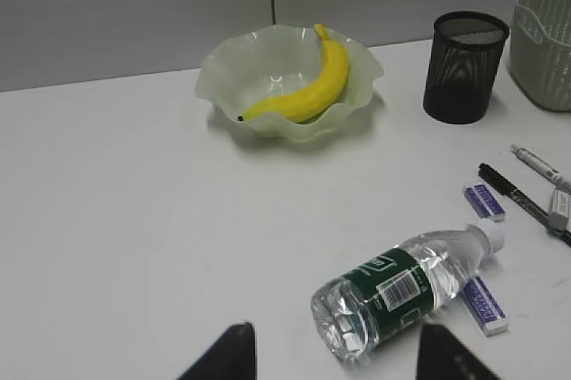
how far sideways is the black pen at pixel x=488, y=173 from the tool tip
167 mm to the right.

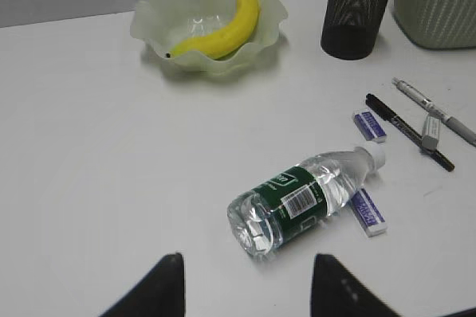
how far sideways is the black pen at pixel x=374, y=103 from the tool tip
167 mm to the right.

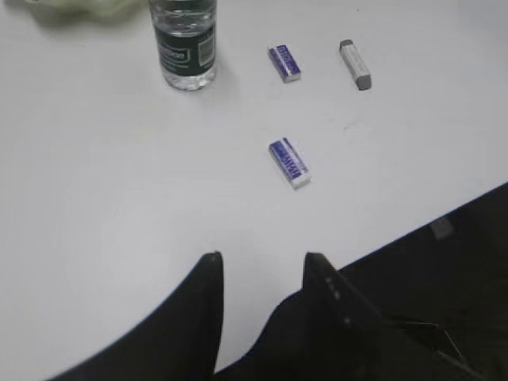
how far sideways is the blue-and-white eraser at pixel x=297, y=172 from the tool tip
37 mm to the right.

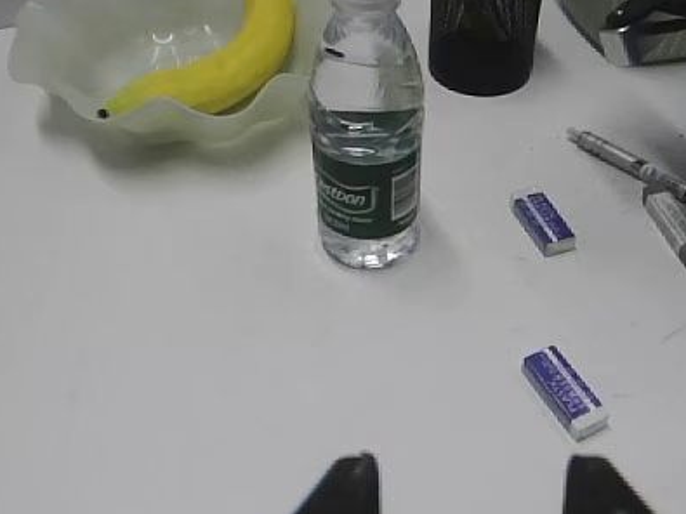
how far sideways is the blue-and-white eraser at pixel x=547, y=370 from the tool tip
46 mm to the right.

